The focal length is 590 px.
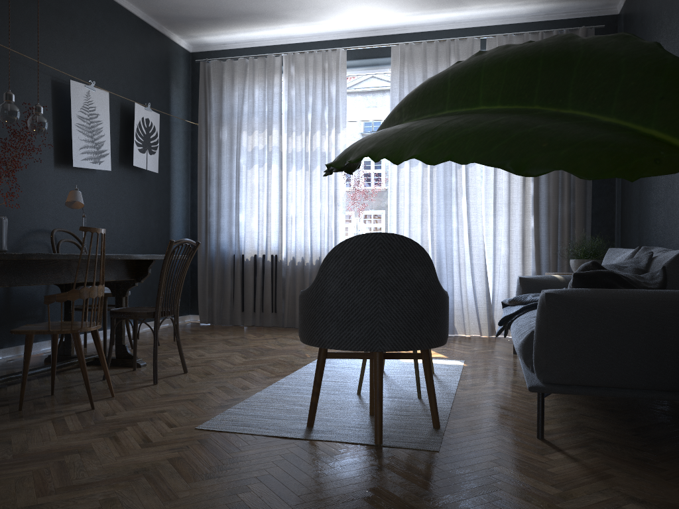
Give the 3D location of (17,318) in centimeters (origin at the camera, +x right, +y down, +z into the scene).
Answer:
(-226, 38, 413)

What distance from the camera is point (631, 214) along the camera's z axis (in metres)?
4.75

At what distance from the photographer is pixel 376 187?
6.12 meters

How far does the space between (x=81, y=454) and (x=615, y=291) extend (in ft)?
6.80

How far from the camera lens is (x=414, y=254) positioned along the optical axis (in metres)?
2.23

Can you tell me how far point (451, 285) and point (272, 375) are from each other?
246 cm

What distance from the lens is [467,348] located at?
4.66 metres

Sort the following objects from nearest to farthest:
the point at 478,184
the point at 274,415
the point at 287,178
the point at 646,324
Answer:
the point at 646,324, the point at 274,415, the point at 478,184, the point at 287,178

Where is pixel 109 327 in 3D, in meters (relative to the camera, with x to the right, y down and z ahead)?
(-2.00, 0.56, 5.11)

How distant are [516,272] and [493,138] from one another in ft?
17.7

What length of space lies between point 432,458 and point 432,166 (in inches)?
151

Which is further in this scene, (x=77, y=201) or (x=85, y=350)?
(x=85, y=350)

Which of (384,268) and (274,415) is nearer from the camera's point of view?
(384,268)

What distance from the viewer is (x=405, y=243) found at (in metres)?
2.21

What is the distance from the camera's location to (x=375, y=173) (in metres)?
6.13

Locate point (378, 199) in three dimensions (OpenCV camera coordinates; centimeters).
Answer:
(40, -67, 612)

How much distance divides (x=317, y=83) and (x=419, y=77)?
3.34 feet

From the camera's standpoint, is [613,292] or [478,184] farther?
[478,184]

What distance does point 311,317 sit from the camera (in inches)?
93.2

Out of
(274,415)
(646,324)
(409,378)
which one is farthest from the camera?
(409,378)

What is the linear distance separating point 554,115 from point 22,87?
15.4ft

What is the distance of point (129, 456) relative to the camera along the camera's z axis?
2.09m

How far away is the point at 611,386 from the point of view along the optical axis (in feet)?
7.30
